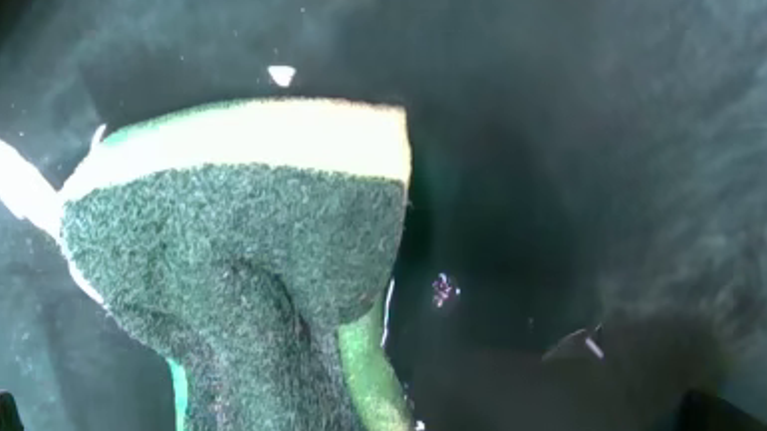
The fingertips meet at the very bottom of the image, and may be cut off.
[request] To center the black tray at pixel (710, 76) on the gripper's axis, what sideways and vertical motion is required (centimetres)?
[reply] Right 6cm / up 4cm
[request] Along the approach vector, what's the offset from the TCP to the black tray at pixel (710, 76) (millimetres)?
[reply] Roughly 38mm
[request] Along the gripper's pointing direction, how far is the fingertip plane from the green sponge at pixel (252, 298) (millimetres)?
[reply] Roughly 12mm
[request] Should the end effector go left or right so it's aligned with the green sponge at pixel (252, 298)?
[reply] Left
